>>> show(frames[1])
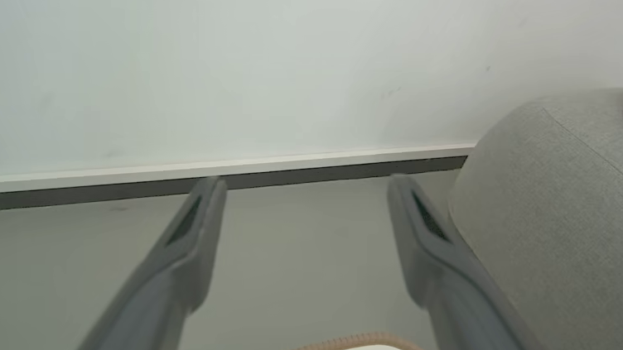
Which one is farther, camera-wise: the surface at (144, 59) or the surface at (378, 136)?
the surface at (378, 136)
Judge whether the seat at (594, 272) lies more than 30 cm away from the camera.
yep
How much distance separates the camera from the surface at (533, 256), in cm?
51.5 cm
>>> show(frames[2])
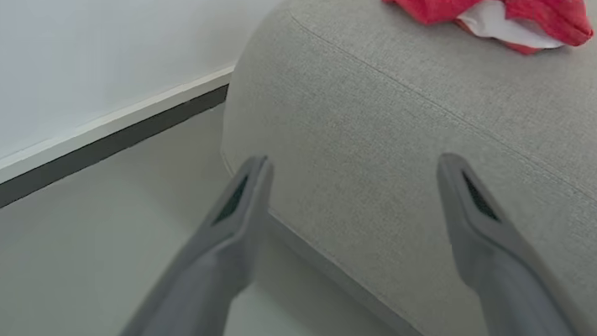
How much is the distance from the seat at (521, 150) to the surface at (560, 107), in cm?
6.1 cm
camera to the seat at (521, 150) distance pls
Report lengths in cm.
30.9 cm
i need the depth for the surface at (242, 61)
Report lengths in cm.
44.5 cm
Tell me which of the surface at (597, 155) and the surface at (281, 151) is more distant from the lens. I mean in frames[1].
the surface at (281, 151)
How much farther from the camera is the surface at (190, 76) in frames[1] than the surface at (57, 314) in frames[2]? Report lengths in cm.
12.7 cm
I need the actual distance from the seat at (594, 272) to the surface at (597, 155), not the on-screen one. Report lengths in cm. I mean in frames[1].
13.2 cm
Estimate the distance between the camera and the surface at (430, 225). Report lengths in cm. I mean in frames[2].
35.1 cm
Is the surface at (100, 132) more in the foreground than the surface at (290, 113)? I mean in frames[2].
nope
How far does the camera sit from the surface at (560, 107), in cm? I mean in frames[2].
32.4 cm
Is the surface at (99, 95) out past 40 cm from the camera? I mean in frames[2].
yep
